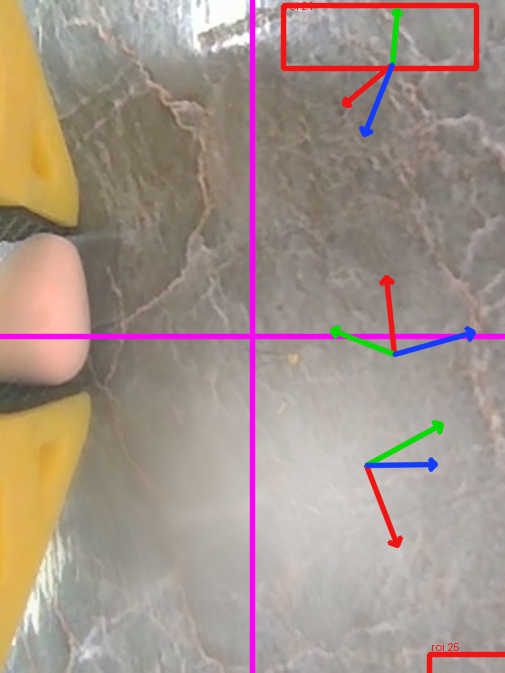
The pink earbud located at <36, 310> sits 9.0 cm from the camera.
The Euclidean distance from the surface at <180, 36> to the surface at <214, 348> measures 3.4 cm.
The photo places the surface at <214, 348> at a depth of 8.4 cm.
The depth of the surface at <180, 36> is 8.4 cm.
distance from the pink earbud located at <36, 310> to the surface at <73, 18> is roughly 3.4 cm
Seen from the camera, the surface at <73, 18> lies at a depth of 9.1 cm.
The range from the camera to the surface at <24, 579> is 7.6 cm.
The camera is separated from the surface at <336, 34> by 7.4 cm.
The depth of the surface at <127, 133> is 8.8 cm.
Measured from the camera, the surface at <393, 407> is 7.3 cm away.
